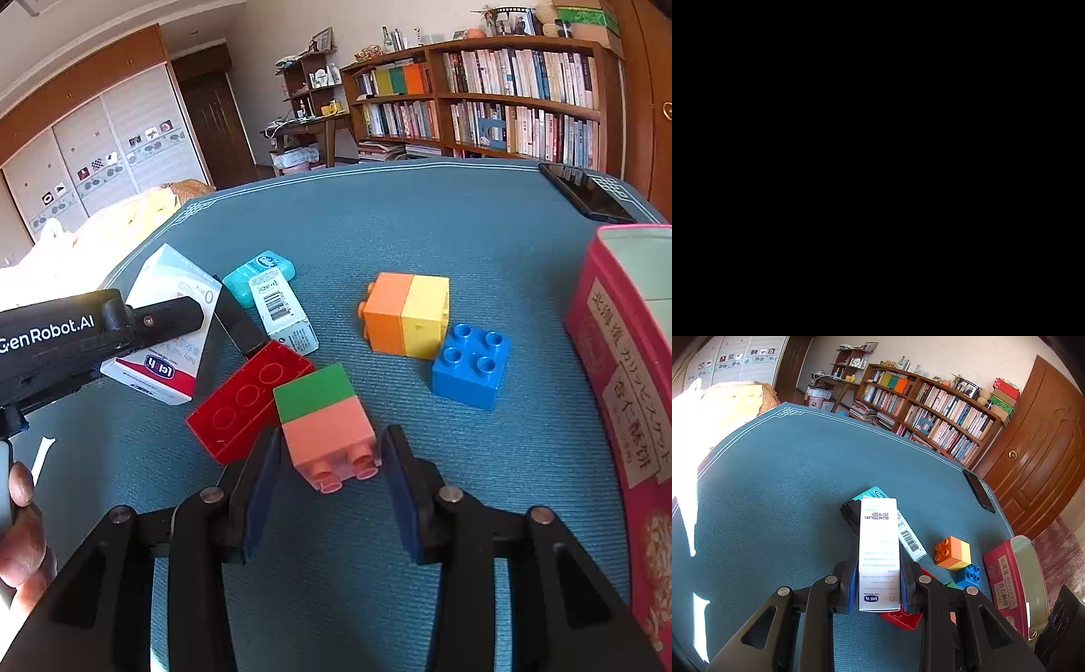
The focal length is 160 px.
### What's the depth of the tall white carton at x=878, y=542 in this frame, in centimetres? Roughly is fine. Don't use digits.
ten centimetres

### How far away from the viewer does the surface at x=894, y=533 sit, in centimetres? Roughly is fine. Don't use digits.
ten centimetres

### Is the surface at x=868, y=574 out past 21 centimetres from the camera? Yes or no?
no

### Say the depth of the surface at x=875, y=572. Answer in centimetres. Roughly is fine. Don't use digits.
nine centimetres

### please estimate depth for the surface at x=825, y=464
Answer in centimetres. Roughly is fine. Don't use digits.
twenty-three centimetres

